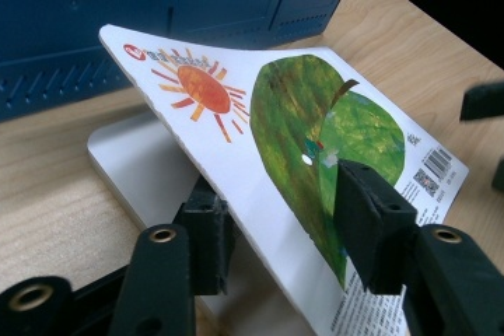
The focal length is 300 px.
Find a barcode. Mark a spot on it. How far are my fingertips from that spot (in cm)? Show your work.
Where the fingertips would meet: pixel (282, 185), depth ≈ 11.2 cm
Barcode: pixel (437, 163), depth ≈ 20.9 cm
Forward = object depth - fingertip depth = 20.9 - 11.2 = 9.7 cm
Right of the fingertips ≈ 11.7 cm
Down from the fingertips ≈ -1.0 cm
Total distance = √(forward² + right² + down²) = √(9.7² + 11.7² + (-1.0)²) = 15.2 cm
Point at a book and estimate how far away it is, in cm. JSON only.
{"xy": [268, 114], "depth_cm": 12.0}
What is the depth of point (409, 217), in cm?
6.9
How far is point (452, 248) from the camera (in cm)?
6.0
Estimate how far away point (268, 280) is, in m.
0.12
